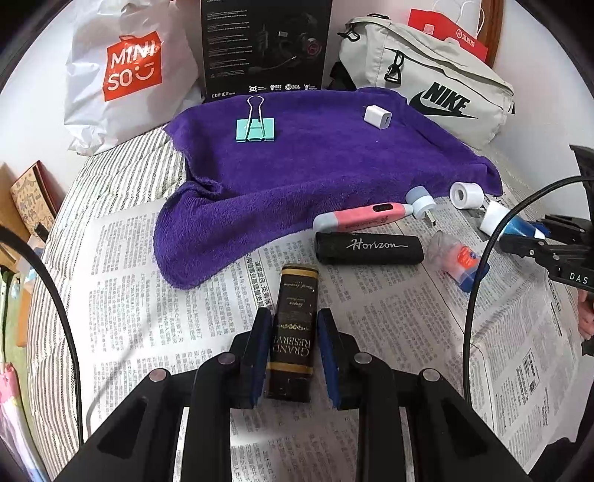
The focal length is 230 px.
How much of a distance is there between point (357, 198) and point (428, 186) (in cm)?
8.2

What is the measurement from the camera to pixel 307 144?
221 mm

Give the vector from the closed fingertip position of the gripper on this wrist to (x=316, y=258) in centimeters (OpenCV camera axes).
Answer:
(1.5, -3.4, 2.0)

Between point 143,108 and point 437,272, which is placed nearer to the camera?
point 437,272

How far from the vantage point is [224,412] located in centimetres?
5.4

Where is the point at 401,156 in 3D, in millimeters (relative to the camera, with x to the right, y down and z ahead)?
(126, -119, 227)

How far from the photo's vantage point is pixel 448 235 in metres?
0.161

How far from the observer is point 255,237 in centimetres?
14.5

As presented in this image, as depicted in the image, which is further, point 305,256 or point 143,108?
point 143,108

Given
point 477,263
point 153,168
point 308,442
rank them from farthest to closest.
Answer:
point 153,168 → point 477,263 → point 308,442

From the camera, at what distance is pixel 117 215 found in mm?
161

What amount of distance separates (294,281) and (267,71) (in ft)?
1.205

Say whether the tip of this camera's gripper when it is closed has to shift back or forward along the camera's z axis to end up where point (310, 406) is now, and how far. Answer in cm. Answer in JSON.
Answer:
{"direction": "back", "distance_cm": 3.4}

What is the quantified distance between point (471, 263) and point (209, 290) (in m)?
0.183

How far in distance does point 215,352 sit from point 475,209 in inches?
11.30

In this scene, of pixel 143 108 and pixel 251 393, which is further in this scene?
pixel 143 108

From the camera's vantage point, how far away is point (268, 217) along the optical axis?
0.447ft

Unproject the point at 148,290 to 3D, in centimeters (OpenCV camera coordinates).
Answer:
(-9.6, 2.2, 12.8)

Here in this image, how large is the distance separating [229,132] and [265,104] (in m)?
0.066

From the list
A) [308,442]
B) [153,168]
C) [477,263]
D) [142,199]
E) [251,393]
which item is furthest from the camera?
[153,168]

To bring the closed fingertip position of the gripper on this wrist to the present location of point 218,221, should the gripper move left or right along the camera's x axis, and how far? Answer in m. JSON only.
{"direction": "left", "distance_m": 0.042}

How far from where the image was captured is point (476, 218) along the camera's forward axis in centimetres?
18.9

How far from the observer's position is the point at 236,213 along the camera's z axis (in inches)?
4.89

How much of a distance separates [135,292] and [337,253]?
0.138 metres

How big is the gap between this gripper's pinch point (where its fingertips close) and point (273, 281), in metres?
0.025

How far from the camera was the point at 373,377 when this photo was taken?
0.065 meters

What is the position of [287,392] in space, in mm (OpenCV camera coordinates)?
(-3, 65, 96)
